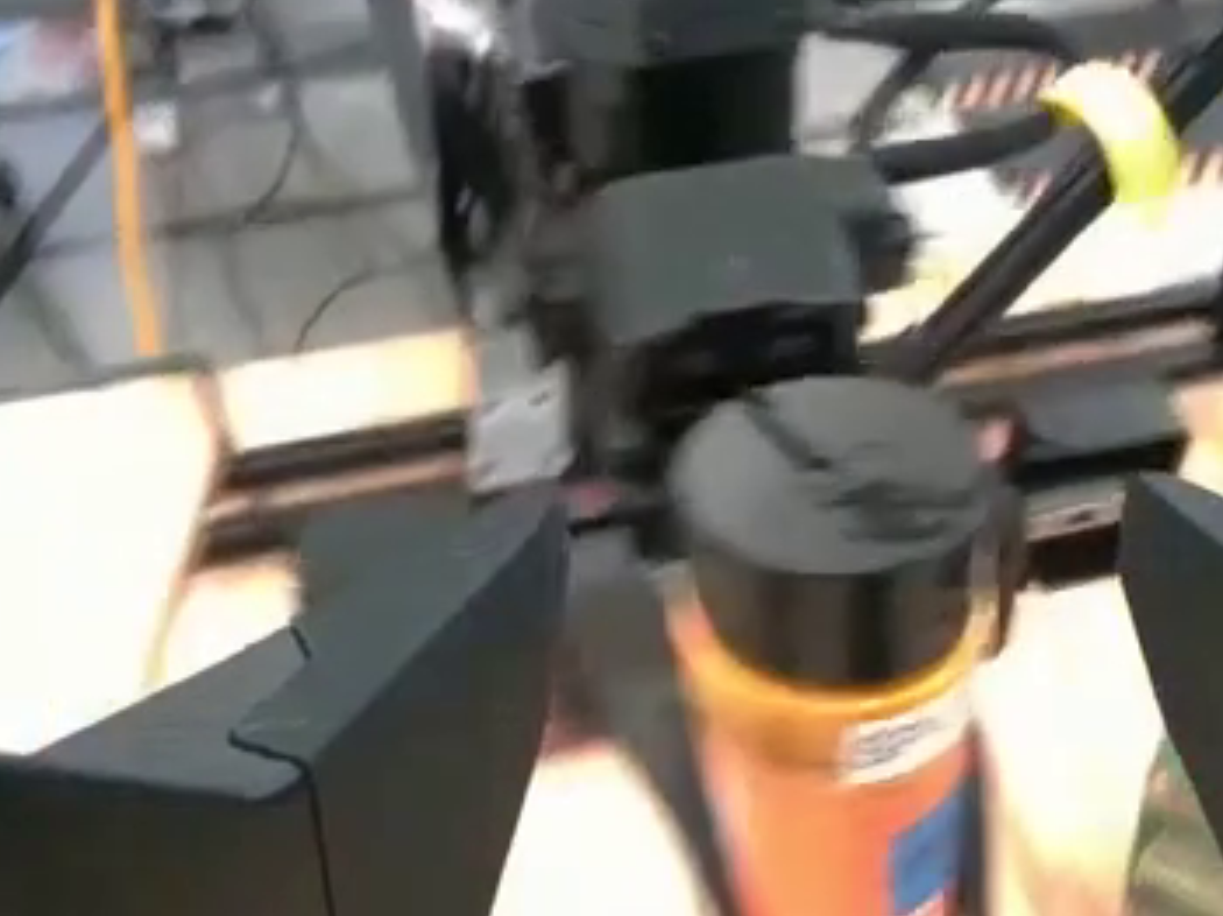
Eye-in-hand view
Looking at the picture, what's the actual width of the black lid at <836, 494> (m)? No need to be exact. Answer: About 0.04m.
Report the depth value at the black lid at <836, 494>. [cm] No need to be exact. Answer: About 16cm.
